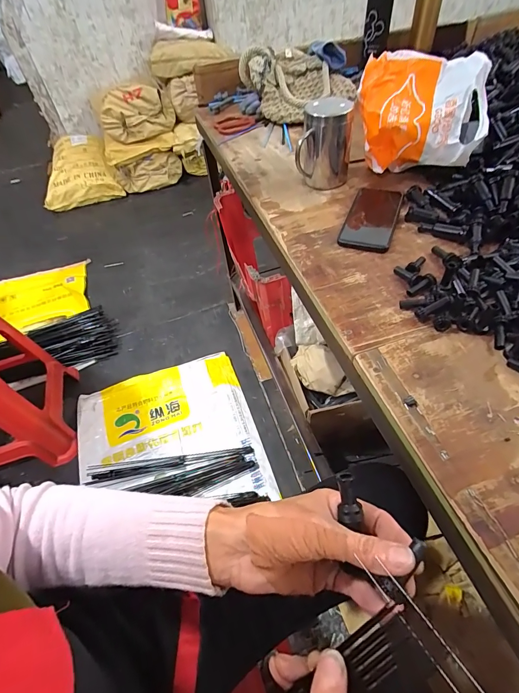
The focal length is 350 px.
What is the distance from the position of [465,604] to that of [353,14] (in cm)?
273.8

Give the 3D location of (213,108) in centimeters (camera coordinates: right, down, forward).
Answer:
(-11.5, -59.9, 87.5)

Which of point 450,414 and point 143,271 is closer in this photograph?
point 450,414

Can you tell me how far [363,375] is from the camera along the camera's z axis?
0.383 meters

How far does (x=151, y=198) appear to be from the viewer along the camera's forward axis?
210.4 centimetres

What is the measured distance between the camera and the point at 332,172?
614mm

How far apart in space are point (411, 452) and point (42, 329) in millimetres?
1516

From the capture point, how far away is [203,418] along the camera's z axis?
45.74 inches

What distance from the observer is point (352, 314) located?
0.429 metres

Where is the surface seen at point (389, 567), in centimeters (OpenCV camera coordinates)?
(8.0, 13.6, 21.4)

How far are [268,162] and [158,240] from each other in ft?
4.169

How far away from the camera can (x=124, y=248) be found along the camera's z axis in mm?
1798

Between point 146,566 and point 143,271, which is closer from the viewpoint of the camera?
point 146,566

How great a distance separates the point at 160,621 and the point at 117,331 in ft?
3.947

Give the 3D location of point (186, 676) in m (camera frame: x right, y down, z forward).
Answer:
(-0.066, 0.296, 0.312)

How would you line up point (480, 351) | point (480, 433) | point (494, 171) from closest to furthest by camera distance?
point (480, 433) < point (480, 351) < point (494, 171)

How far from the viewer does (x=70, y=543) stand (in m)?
0.293

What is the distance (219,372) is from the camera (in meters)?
1.258

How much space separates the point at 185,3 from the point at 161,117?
2.005 feet

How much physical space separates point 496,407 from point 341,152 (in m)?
0.482

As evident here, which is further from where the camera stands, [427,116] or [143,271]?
[143,271]

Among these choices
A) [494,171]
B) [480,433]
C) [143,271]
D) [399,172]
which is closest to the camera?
[480,433]

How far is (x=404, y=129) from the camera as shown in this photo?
53.1 centimetres
